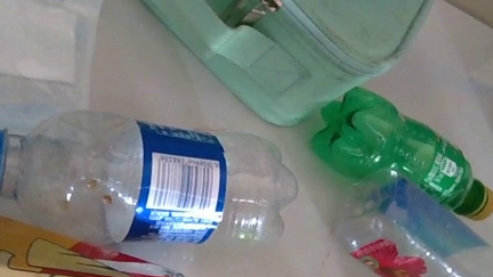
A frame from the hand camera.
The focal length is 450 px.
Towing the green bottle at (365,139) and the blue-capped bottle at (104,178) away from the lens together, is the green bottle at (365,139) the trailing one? no
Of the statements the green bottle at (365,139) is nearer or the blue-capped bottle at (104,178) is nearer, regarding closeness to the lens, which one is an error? the green bottle is nearer
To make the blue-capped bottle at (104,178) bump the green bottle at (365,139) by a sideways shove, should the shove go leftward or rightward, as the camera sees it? rightward
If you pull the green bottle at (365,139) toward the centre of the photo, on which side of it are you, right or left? left
